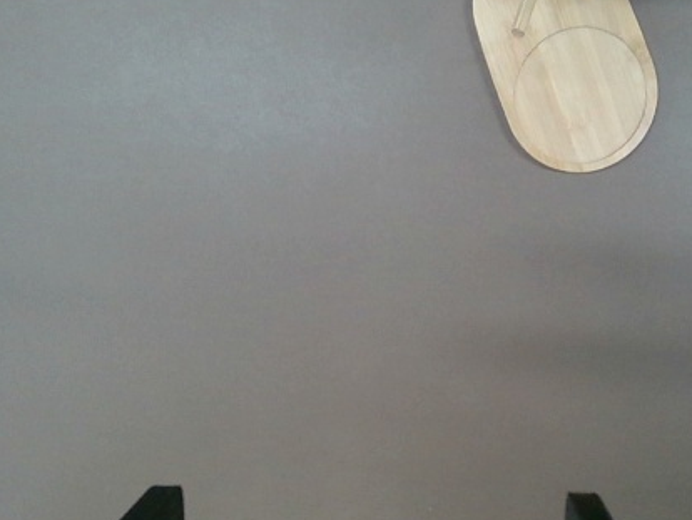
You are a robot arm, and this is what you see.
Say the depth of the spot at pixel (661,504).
625 mm.
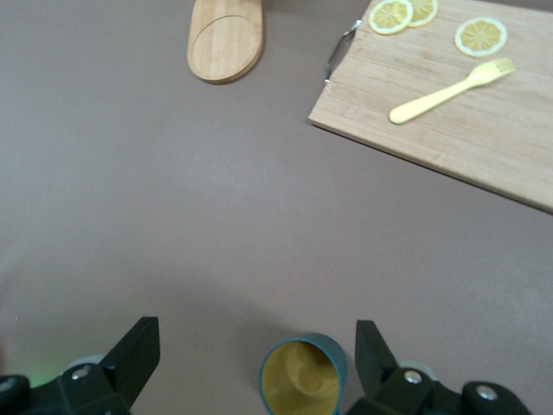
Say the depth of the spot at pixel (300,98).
506 mm.
